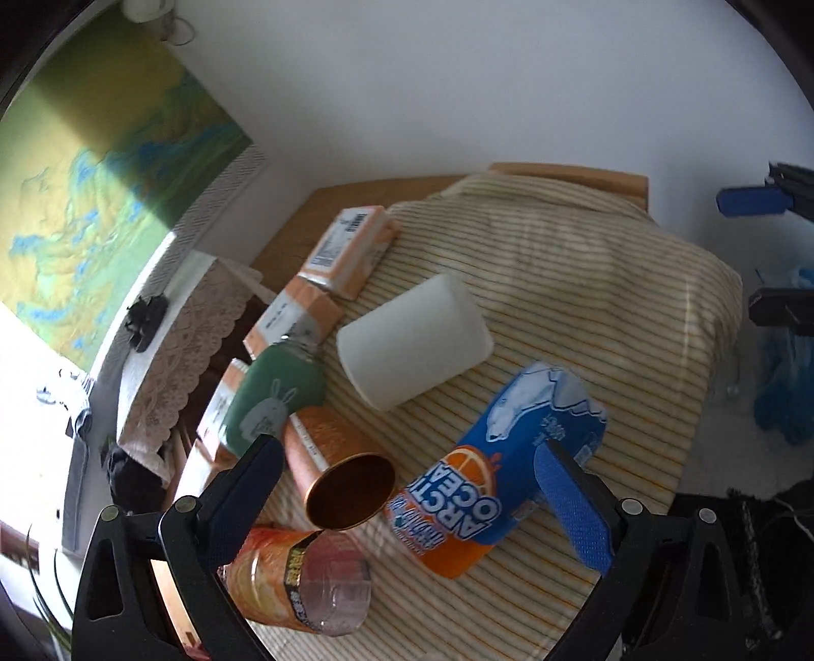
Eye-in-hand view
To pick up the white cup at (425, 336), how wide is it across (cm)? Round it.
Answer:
7
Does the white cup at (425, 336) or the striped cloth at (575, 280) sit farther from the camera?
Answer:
striped cloth
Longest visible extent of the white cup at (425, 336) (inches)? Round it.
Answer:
4
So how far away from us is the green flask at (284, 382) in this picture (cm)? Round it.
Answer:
25
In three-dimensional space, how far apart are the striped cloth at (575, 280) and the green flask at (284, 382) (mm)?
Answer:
264
